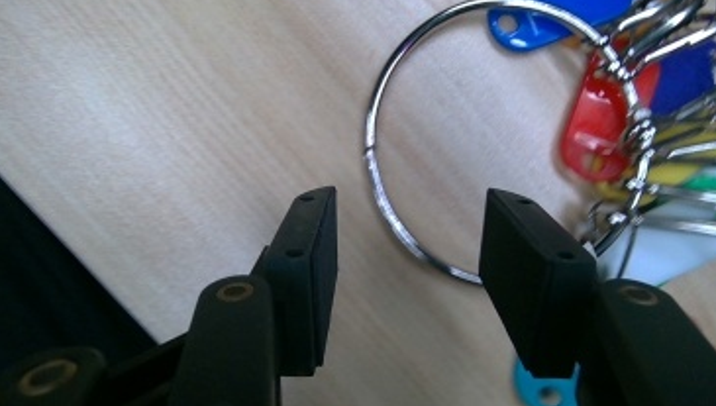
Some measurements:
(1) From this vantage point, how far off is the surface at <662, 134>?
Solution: About 4.8 inches.
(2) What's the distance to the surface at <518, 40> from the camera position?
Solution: I'd say 5.2 inches.
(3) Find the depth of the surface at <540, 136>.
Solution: It's about 5.3 inches away.
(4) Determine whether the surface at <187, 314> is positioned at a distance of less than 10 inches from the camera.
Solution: yes
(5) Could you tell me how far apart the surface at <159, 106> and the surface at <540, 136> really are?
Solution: ~4.7 inches
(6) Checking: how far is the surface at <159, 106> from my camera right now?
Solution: The surface at <159, 106> sits about 5.1 inches away.
